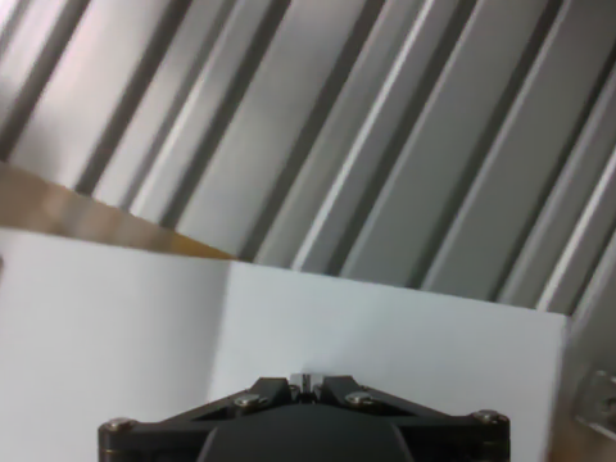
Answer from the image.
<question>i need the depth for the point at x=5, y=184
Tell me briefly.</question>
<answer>The z-distance from the camera to the point at x=5, y=184 is 10.3 inches.</answer>
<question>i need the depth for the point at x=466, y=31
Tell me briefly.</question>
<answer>The z-distance from the camera to the point at x=466, y=31 is 11.1 inches.</answer>
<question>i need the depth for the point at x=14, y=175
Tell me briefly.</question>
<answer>The z-distance from the camera to the point at x=14, y=175 is 10.3 inches.</answer>
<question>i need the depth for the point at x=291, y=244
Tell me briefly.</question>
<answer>The z-distance from the camera to the point at x=291, y=244 is 10.8 inches.</answer>
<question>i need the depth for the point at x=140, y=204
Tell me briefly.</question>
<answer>The z-distance from the camera to the point at x=140, y=204 is 10.6 inches.</answer>
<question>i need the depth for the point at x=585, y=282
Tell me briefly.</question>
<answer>The z-distance from the camera to the point at x=585, y=282 is 11.4 inches.</answer>
